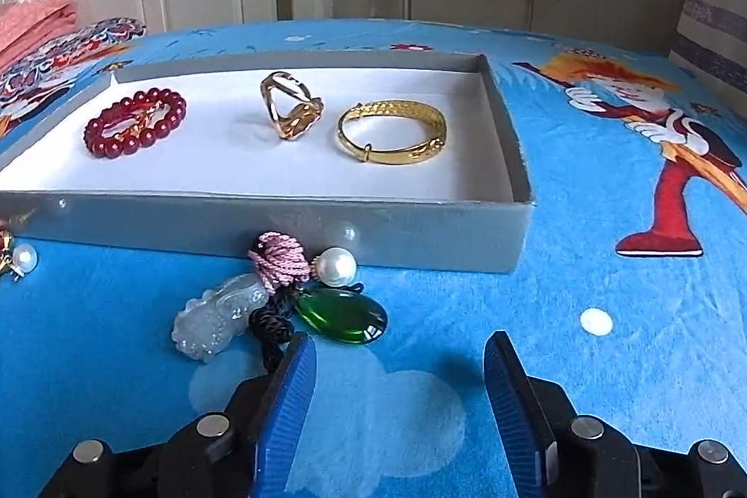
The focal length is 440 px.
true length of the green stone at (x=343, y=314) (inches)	1.2
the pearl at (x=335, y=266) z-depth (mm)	146
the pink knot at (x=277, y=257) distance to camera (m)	0.140
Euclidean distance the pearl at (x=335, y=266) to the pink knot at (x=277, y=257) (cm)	2.0
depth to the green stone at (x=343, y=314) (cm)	13.7
